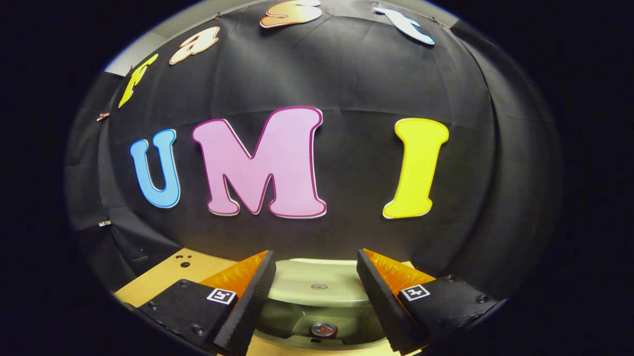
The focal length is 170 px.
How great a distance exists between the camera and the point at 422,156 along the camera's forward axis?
353 millimetres

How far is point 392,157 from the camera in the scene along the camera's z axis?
0.364 m

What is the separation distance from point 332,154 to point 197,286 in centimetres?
35.5

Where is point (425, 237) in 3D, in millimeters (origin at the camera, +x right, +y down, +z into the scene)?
(354, 213, 435)

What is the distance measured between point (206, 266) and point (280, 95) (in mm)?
815

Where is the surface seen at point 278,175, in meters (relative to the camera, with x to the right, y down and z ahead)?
(-0.090, -0.006, 0.393)

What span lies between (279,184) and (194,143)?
0.281 meters

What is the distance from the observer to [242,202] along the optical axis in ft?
1.401

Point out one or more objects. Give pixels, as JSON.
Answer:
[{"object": "can", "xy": [323, 330]}, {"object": "lid", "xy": [312, 289]}, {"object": "bin", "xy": [291, 340]}]

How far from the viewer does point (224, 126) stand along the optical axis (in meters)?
0.358

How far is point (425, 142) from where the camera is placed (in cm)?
34.1

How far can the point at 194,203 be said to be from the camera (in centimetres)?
44.3

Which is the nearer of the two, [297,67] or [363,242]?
[297,67]

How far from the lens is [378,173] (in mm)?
379

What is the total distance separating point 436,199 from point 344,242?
30.2 centimetres

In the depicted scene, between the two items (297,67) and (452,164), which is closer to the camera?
(297,67)

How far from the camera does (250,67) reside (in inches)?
12.40

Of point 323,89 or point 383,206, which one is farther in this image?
point 383,206
